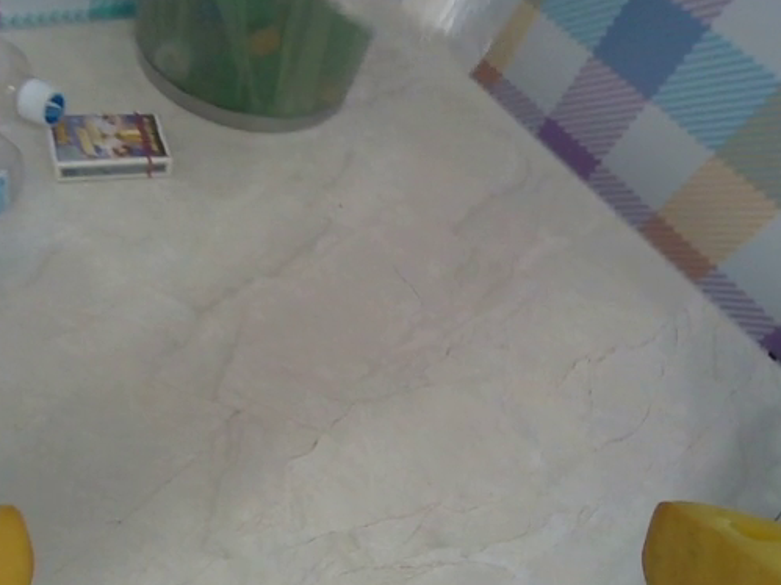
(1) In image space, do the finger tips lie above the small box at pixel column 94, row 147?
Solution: no
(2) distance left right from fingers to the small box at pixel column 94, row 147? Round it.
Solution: 18 cm left
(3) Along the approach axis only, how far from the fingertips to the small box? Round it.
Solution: 41 cm
